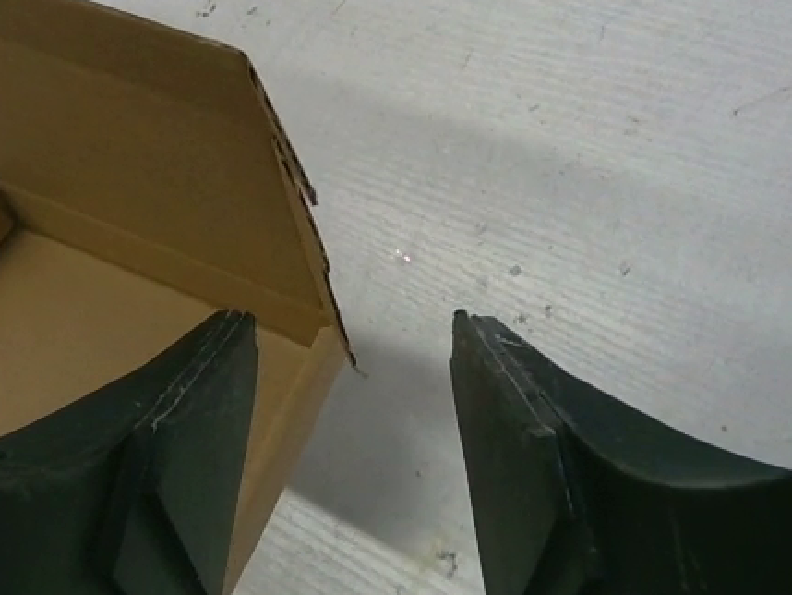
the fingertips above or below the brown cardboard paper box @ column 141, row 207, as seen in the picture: below
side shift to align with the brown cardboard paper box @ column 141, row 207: left: 2.2 inches
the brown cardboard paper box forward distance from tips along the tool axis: 1.9 inches
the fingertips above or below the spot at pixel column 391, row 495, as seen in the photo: above
